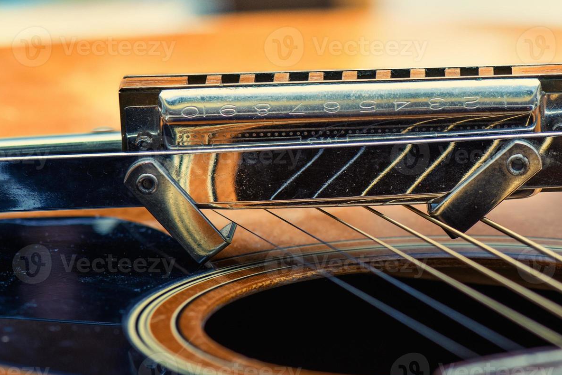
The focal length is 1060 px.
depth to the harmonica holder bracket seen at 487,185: 9 in
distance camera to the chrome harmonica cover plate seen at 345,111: 9 in
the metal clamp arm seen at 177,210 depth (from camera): 9 in
